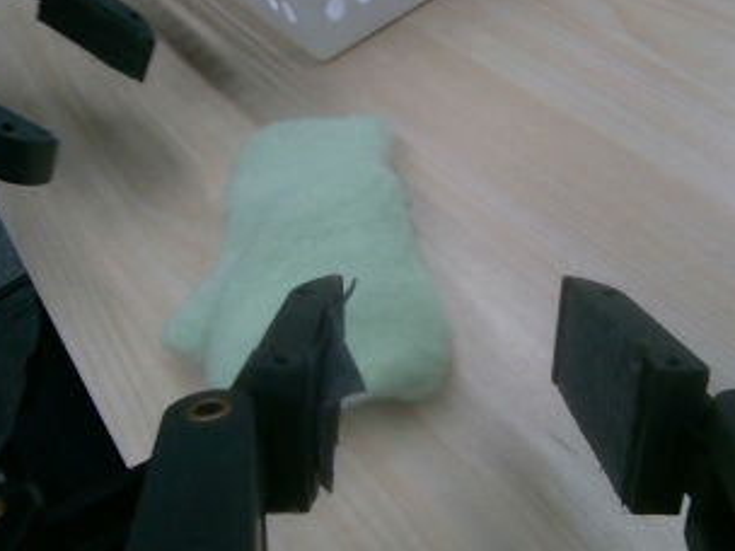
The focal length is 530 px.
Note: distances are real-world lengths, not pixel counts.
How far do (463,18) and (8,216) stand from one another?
213 millimetres

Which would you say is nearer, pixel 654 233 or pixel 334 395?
pixel 334 395

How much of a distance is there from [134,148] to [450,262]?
0.494ft

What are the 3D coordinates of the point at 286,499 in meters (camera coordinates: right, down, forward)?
(-0.011, 0.031, 0.072)

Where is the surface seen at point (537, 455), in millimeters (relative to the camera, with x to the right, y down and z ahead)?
(44, 47, 133)

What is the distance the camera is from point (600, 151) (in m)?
0.181

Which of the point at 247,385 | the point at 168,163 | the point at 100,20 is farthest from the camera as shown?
the point at 168,163

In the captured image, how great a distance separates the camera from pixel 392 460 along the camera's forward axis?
0.462 ft

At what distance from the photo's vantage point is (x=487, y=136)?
19.6cm

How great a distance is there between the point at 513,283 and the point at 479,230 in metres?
0.023

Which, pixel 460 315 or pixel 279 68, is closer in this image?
pixel 460 315

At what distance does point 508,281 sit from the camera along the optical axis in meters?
0.162

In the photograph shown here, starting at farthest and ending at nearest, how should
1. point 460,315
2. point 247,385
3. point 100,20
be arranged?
point 100,20 → point 460,315 → point 247,385

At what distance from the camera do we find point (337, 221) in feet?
0.506

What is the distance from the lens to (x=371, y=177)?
16.4 centimetres

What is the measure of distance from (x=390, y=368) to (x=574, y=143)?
0.112 meters

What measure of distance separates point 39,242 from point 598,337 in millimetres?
213

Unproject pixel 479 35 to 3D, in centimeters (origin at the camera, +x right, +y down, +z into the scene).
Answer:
(5.0, -10.5, 22.7)

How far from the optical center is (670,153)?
175 millimetres

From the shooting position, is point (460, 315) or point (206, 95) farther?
point (206, 95)

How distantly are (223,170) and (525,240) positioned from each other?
12.2 centimetres

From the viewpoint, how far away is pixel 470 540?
12.6cm

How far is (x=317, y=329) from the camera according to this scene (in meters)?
0.083
